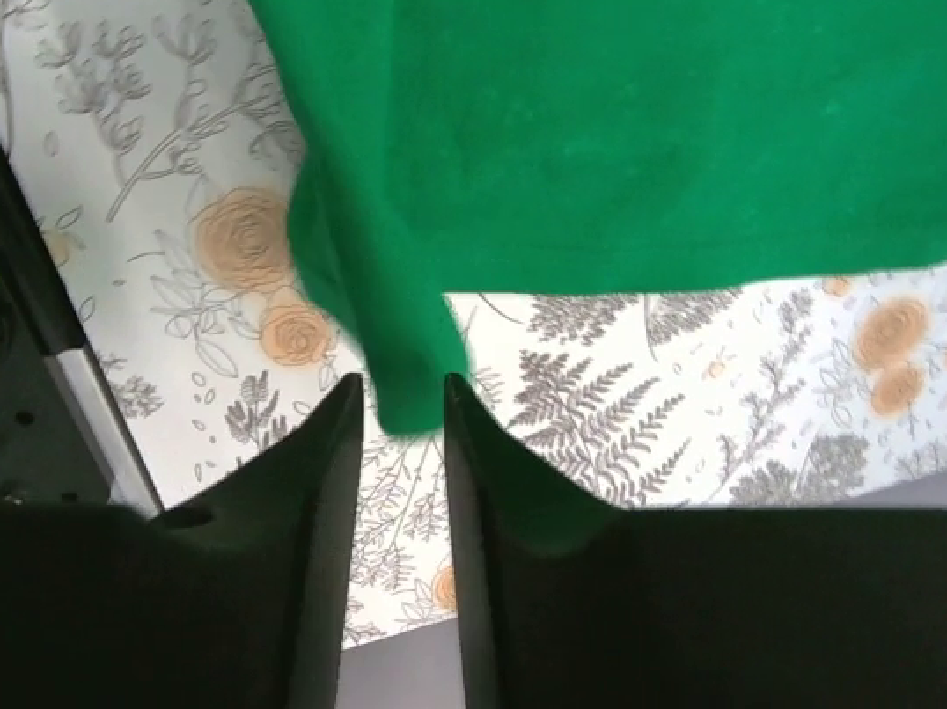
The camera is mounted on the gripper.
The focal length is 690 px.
I need to know whether the cloth located at [701, 67] is less than 30 centimetres from the hand's fingertips. Answer: yep
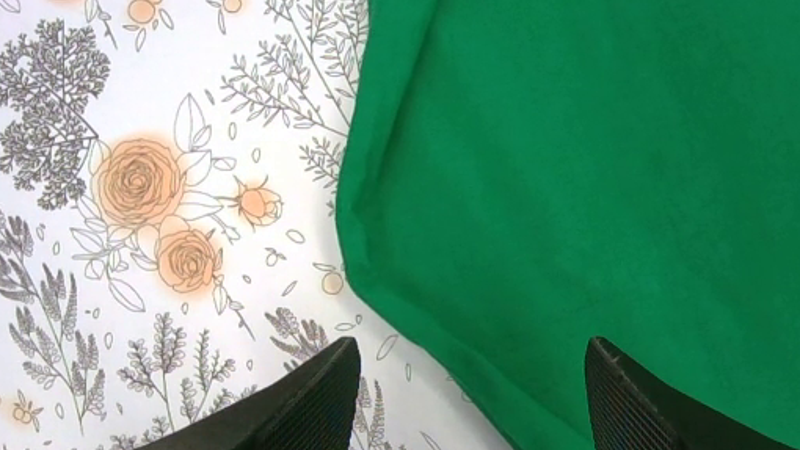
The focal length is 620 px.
I need to know whether the green t-shirt located at [669, 124] is less than 20 centimetres from the hand's fingertips. Answer: yep
